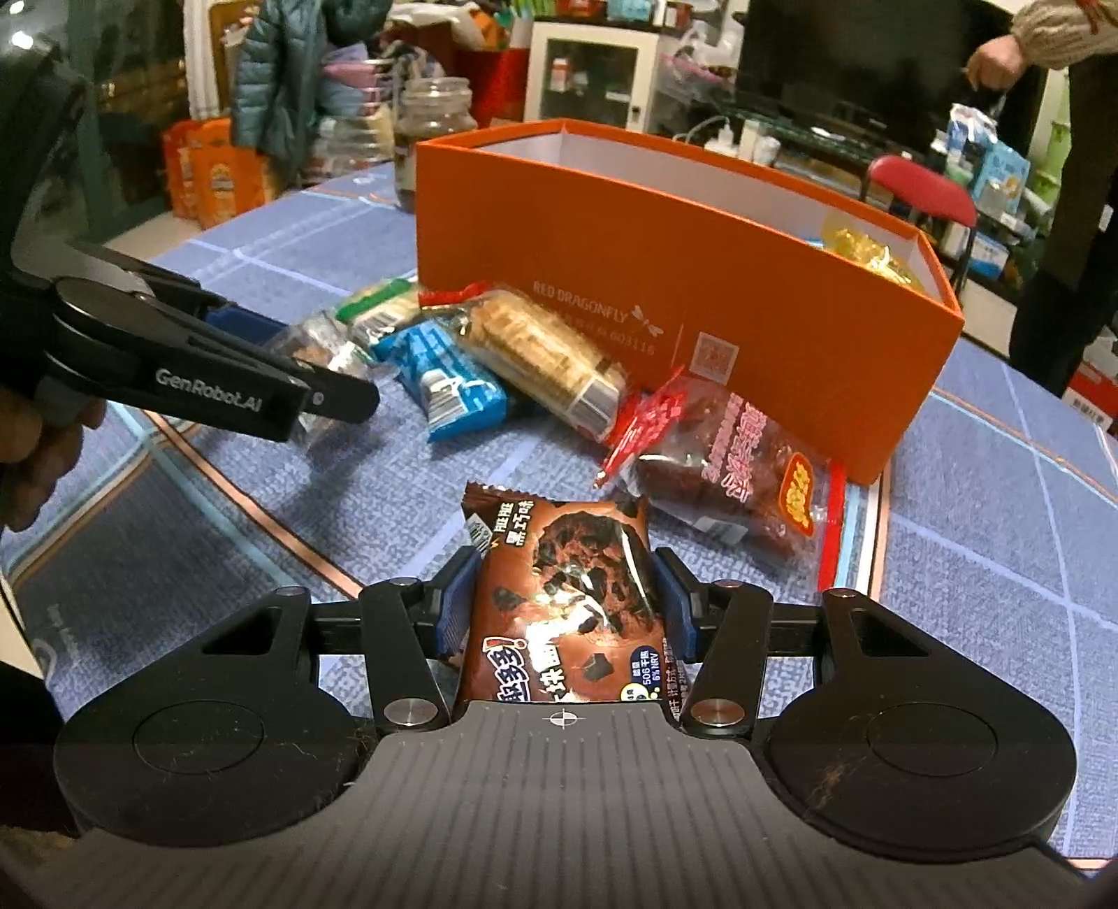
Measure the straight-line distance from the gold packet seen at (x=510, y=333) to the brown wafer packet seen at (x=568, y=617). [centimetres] 13.9 centimeters.
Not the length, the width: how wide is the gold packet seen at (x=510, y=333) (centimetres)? 3.8 centimeters.
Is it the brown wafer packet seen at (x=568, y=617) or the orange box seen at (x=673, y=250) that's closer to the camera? The brown wafer packet.
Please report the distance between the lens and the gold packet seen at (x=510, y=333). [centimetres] 22.2 centimeters.
